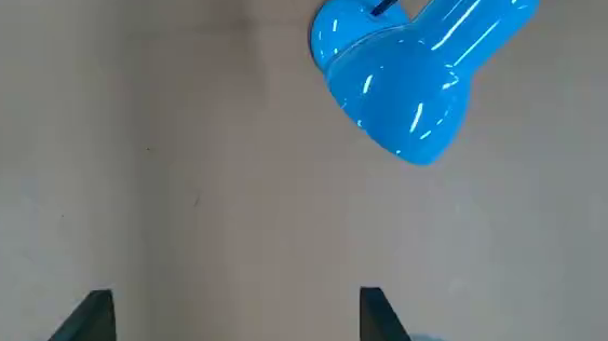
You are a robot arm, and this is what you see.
find the forward offset of the rounded shade at (423, 68) from the fingertips along the gripper's pointing direction
Report lengths in m. No need to be exact. Answer in JSON. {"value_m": 0.12}
Looking at the wrist camera feed, what's the up/down separation between the rounded shade at (423, 68) and the gripper's pointing line in m? No need to be exact. Answer in JSON. Positive means up. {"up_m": 0.09}
Relative to the gripper, how far over to the left or right is the rounded shade at (423, 68) in m? No need to be exact. Answer in JSON. Count right as positive. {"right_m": 0.11}
